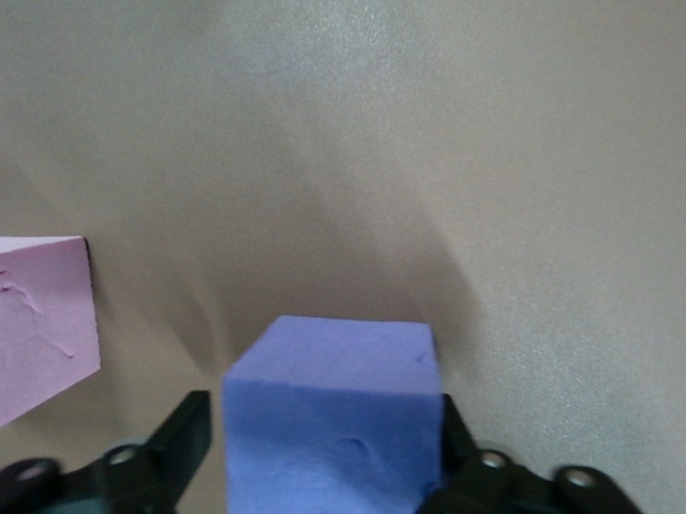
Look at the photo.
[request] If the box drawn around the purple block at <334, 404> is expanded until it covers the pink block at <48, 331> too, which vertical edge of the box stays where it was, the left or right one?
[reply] right
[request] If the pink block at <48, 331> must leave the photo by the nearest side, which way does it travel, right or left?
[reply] left
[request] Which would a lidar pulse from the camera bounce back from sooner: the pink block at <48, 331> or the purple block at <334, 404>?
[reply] the purple block
